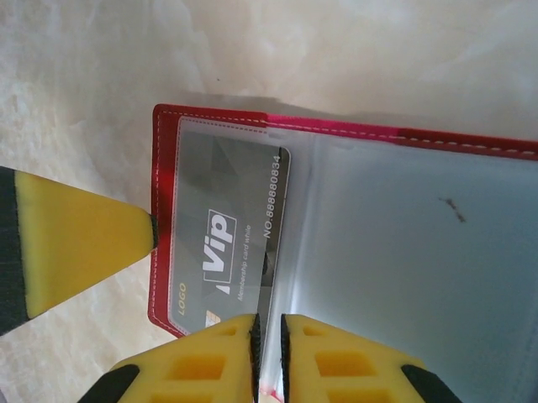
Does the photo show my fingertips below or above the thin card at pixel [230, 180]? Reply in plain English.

The fingertips appear below the thin card at pixel [230, 180] in the photo.

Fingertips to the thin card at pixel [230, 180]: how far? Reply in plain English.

Approximately 5.2cm.

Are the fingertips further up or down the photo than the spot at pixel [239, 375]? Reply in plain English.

The fingertips are further up in the photo.

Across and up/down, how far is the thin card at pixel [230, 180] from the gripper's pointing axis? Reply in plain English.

You'd move 1.4cm to the left and 2.9cm up.

